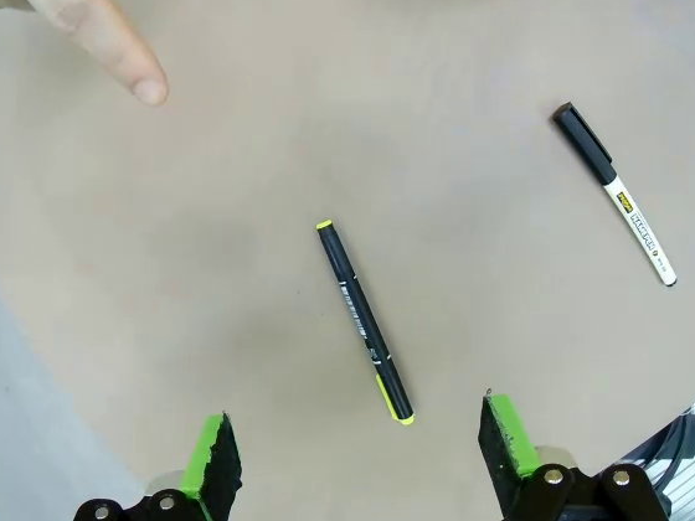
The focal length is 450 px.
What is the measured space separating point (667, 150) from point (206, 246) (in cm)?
29.3

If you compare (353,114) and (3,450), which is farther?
(3,450)

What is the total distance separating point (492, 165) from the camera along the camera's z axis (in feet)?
0.78

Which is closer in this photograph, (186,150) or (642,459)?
(186,150)

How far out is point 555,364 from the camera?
0.860ft

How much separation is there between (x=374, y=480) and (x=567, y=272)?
0.19 meters

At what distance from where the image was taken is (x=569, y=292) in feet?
0.83

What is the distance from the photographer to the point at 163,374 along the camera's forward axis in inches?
10.76

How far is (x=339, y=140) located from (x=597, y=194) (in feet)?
0.51

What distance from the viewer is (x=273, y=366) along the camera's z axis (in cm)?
26.8

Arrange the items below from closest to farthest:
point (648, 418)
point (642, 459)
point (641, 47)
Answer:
1. point (641, 47)
2. point (648, 418)
3. point (642, 459)

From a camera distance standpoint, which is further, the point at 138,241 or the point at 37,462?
the point at 37,462

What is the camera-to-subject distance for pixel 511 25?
0.22 metres

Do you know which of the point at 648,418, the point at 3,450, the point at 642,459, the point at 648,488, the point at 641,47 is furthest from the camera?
the point at 3,450

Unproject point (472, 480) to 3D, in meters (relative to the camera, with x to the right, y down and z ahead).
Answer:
(0.090, 0.154, 0.283)

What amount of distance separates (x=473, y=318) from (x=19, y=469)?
2.04 m

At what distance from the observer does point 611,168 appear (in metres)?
0.23

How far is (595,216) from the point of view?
0.24m

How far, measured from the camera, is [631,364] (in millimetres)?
261

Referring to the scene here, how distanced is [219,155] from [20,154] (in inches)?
5.96

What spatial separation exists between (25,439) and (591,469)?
1890 millimetres

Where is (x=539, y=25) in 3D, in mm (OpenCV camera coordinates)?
(111, -135, 218)

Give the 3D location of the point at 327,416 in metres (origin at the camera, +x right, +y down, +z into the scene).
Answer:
(-0.013, 0.099, 0.275)
